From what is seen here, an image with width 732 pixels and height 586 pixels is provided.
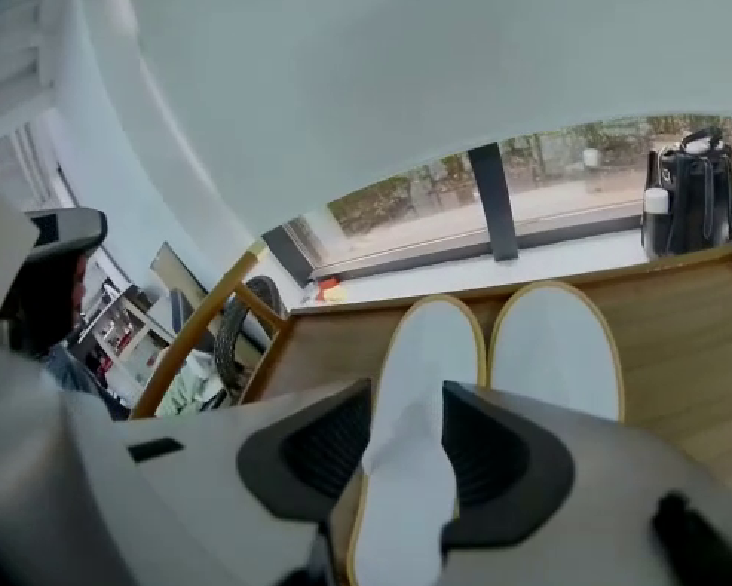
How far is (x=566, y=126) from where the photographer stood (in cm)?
27.0

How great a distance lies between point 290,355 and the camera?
0.351m

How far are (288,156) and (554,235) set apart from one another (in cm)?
84.5

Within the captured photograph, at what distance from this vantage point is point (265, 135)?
55.4 cm

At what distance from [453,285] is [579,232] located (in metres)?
0.446

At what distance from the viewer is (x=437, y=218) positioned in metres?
0.805

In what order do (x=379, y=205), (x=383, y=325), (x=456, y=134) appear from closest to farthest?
(x=383, y=325)
(x=456, y=134)
(x=379, y=205)

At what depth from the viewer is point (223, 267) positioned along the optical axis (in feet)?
2.769

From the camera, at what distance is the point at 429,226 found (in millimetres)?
837

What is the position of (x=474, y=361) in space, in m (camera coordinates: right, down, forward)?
(0.093, 0.062, 0.179)

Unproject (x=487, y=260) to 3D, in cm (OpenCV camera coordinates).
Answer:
(39.6, -10.4, 65.4)

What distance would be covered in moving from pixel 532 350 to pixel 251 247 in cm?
42.1

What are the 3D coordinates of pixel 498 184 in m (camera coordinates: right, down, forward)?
(0.328, -0.273, 0.460)

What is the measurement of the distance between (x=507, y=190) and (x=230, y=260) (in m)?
1.004

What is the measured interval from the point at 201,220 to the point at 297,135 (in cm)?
52.9

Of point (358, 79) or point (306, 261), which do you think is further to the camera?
point (306, 261)

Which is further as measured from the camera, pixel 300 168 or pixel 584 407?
pixel 300 168

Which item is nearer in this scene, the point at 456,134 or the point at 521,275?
the point at 456,134

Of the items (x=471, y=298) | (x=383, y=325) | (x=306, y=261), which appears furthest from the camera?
(x=306, y=261)

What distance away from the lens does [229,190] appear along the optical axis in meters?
0.772

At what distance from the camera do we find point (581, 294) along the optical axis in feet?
0.466

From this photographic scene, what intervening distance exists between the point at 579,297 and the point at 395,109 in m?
0.501

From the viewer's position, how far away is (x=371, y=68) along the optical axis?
1.135ft
